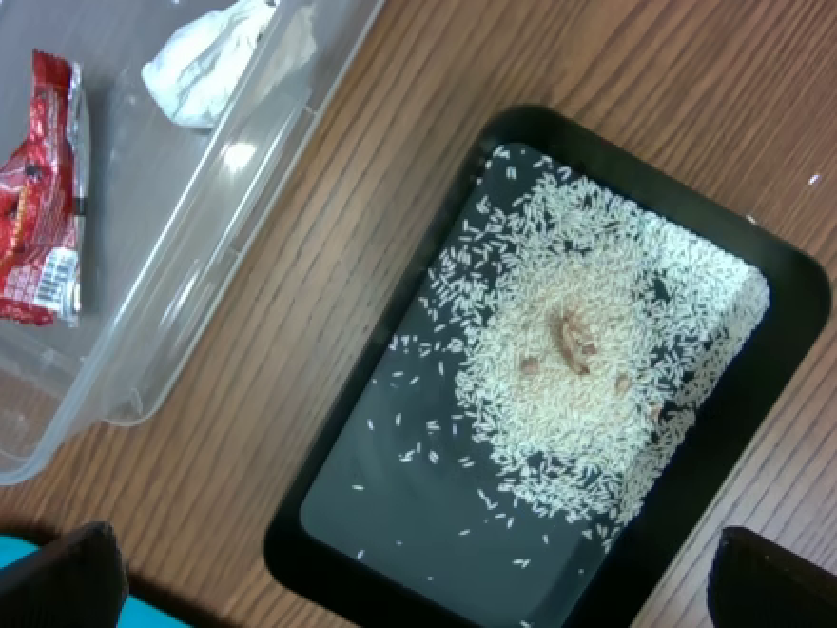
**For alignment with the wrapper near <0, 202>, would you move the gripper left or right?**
Left.

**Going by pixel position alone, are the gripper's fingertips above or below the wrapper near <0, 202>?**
Below.

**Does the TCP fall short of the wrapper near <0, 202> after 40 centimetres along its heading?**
No.

